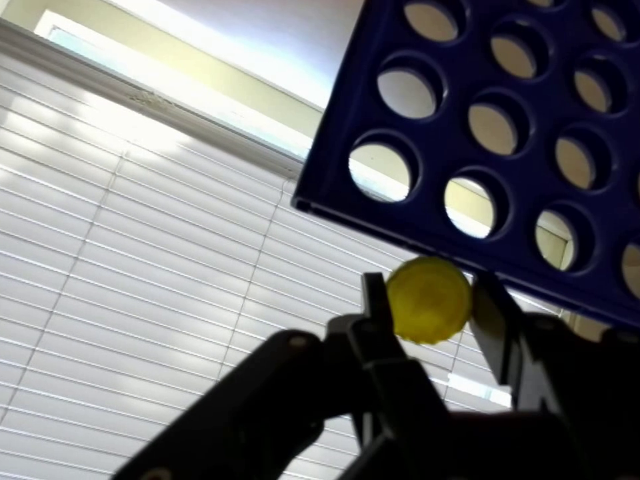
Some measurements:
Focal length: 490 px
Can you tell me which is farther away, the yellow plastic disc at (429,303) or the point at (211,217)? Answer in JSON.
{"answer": "point at (211,217)"}

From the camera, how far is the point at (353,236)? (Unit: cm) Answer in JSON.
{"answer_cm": 67.8}

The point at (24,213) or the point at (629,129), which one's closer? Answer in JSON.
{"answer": "point at (629,129)"}

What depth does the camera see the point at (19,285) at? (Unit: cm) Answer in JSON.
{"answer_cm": 54.1}

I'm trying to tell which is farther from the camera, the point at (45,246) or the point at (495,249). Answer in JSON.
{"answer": "point at (45,246)"}

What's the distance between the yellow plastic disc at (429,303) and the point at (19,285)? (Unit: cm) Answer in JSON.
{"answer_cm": 53.1}

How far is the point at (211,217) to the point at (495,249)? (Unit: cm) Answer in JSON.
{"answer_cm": 50.5}

